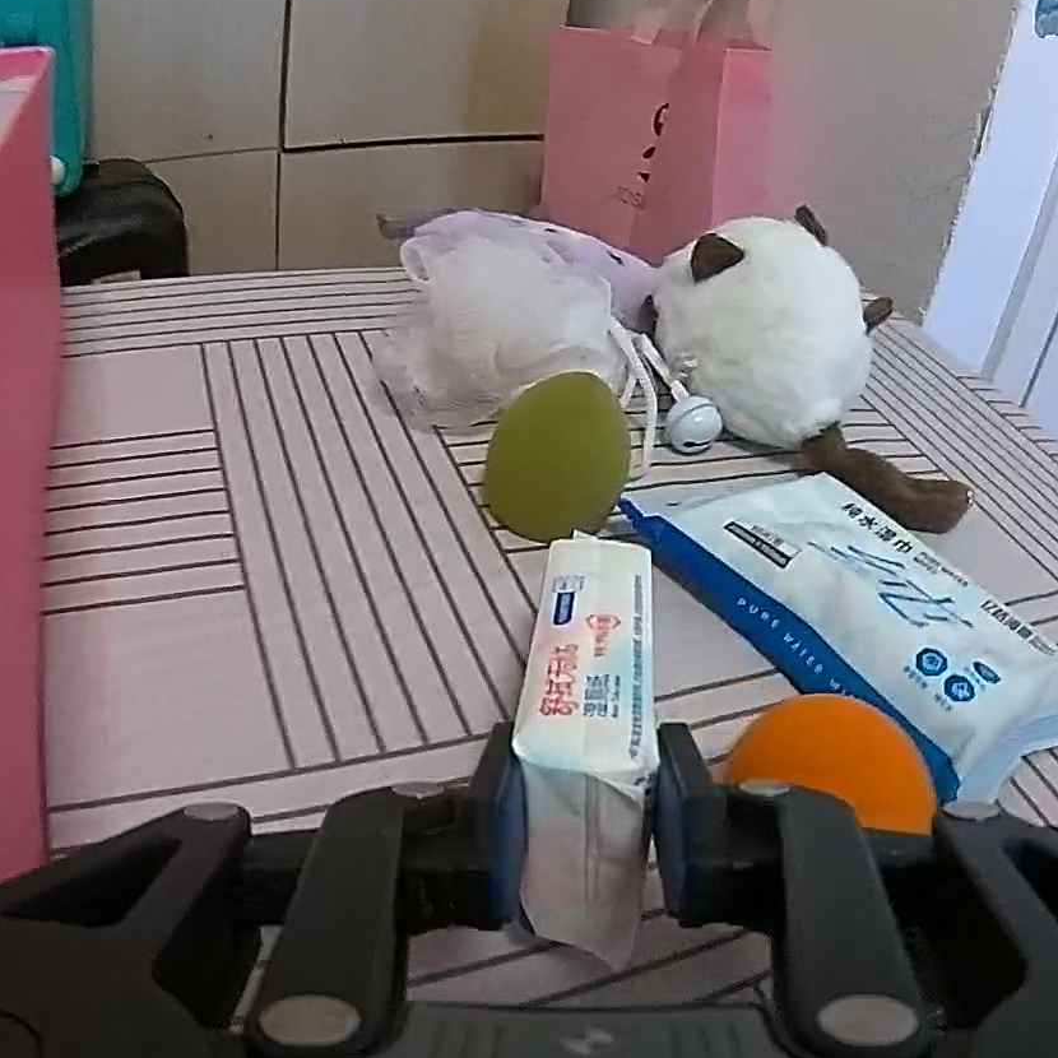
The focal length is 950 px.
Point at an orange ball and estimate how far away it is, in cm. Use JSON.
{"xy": [827, 739], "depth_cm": 17.2}
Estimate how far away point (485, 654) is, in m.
0.230
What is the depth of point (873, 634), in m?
0.224
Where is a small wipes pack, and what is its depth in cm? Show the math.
Location: (586, 694)
Edges: (514, 752), (657, 752)
Span in pixels = 657 − 514 = 143 px
Physical span ≈ 2.1 cm
Depth = focal length × physical span ÷ span in pixels = 950 × 2.1 ÷ 143 = 14.0 cm
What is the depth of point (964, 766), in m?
0.198
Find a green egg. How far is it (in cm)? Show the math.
Location: (558, 458)
Edges: (487, 456), (630, 456)
Span in pixels = 630 − 487 = 143 px
Physical span ≈ 3.9 cm
Depth = focal length × physical span ÷ span in pixels = 950 × 3.9 ÷ 143 = 25.9 cm
